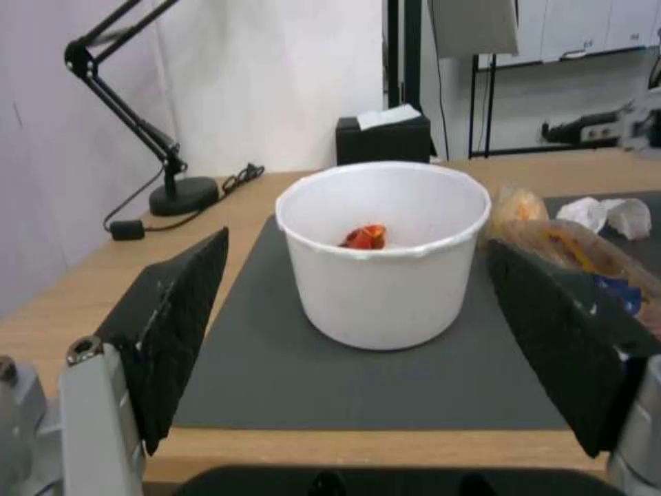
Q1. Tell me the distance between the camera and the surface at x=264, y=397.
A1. 29.6 centimetres.

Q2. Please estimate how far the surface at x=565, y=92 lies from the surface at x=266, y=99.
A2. 298.6 centimetres.

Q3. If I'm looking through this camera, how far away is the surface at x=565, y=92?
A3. 279.3 centimetres.

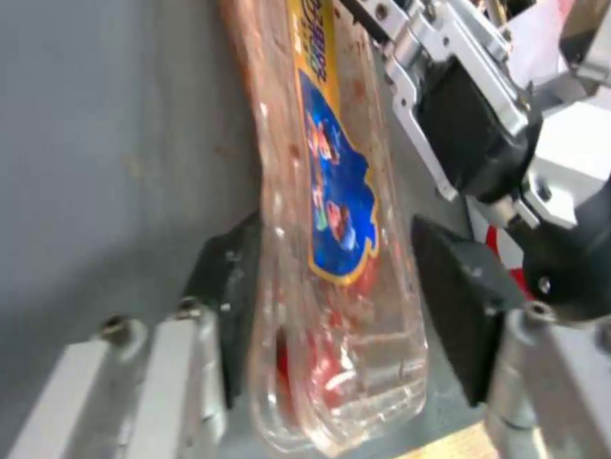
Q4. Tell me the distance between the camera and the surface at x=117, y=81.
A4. 12.3 centimetres.

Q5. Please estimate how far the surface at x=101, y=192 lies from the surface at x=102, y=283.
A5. 2.2 centimetres.

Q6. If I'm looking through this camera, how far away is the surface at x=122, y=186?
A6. 11.5 centimetres.

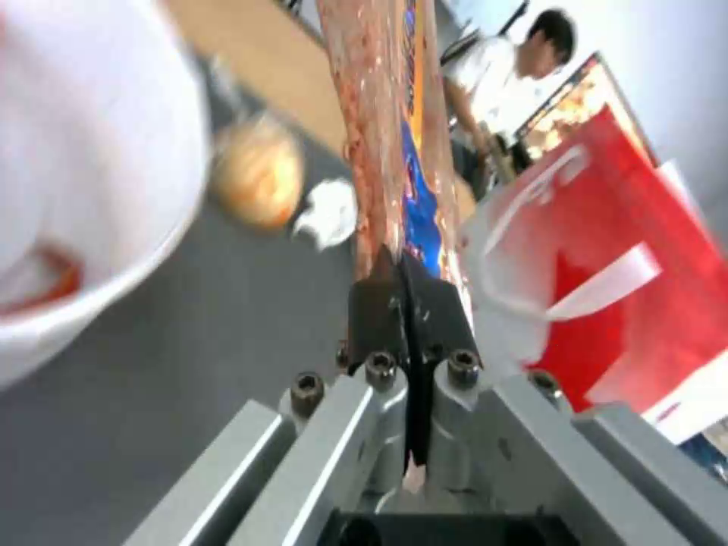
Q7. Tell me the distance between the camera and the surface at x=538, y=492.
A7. 7.2 centimetres.

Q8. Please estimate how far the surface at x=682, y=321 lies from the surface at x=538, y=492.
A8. 32.1 centimetres.

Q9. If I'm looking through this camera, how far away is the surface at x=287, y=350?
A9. 30.6 centimetres.

